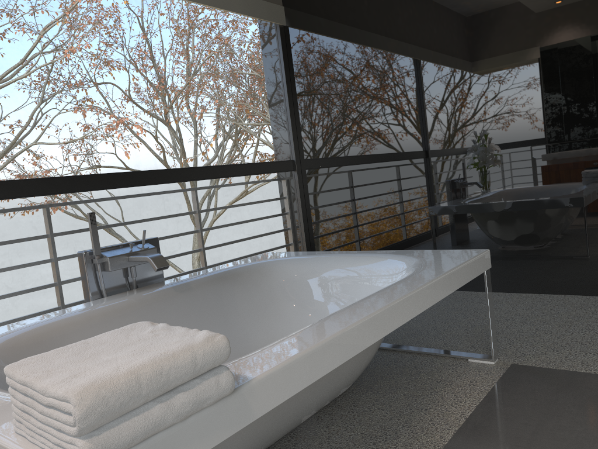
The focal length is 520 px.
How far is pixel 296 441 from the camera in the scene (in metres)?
1.82

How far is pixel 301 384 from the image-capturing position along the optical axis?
122 cm

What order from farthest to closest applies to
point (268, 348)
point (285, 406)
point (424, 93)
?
1. point (424, 93)
2. point (285, 406)
3. point (268, 348)

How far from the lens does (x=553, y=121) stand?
10.3 feet

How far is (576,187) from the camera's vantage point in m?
3.11

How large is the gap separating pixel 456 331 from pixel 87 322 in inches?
73.2

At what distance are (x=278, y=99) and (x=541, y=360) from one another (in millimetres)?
6805

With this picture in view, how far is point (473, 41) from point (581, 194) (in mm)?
1176

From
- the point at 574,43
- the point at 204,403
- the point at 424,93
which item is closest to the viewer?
the point at 204,403

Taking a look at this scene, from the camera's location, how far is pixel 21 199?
392cm

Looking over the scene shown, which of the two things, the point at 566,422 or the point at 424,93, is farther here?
the point at 424,93

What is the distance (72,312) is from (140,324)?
3.39ft

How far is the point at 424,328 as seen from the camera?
2.92m

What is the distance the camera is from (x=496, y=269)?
3.47 metres

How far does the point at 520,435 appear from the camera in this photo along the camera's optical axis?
169 cm

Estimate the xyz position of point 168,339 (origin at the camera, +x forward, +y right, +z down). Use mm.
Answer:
(1024, -258, 237)

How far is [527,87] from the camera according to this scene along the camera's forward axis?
3208mm

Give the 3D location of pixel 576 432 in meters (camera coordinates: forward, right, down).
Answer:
(1.67, 0.89, 0.68)

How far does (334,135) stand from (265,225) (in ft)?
6.69

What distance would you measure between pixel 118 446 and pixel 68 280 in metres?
4.94

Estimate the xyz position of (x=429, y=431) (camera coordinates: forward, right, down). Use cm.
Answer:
(178, 45, 73)

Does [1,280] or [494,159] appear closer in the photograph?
[494,159]

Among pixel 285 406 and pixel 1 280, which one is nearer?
pixel 285 406
